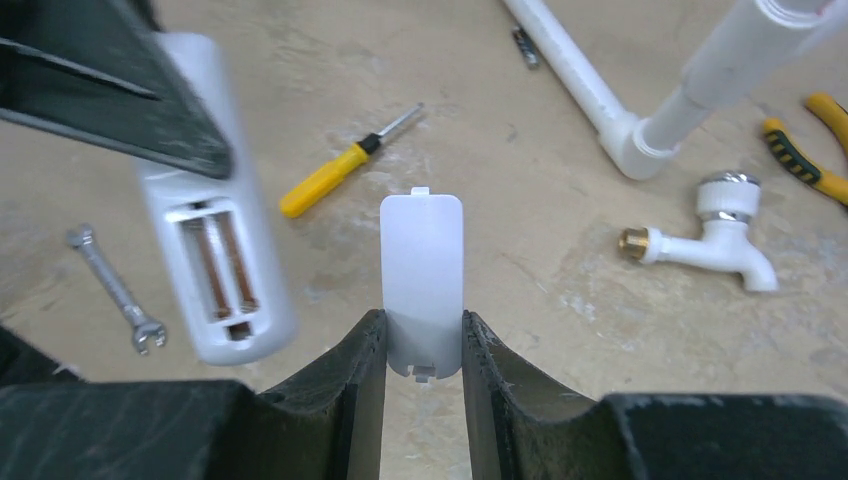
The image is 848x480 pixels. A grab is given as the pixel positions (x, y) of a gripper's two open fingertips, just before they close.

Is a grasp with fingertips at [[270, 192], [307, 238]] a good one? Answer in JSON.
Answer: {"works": false, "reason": "off_balance"}

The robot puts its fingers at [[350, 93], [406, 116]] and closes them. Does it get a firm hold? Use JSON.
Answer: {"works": false, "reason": "slips"}

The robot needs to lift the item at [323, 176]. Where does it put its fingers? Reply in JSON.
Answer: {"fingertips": [[341, 148], [367, 178]]}

